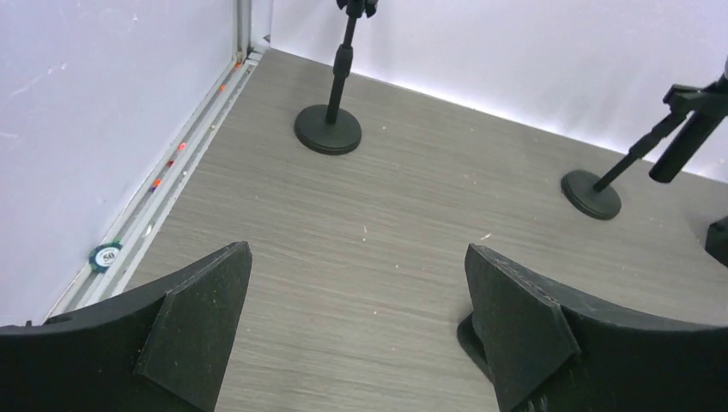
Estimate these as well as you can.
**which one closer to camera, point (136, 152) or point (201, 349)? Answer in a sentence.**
Of the two, point (136, 152) and point (201, 349), the one nearest the camera is point (201, 349).

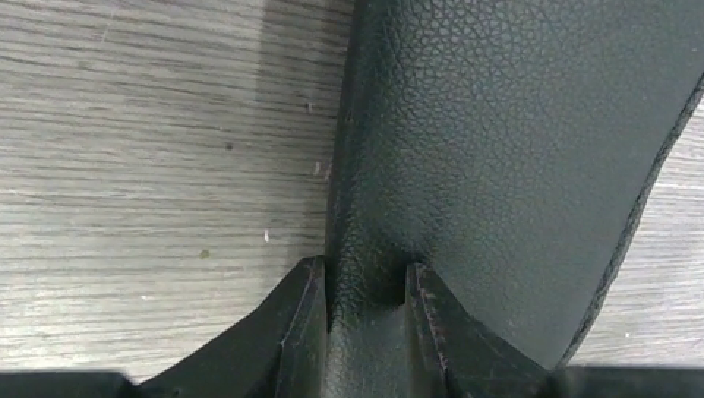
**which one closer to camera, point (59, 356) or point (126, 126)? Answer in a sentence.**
Of the two, point (59, 356) and point (126, 126), the one nearest the camera is point (126, 126).

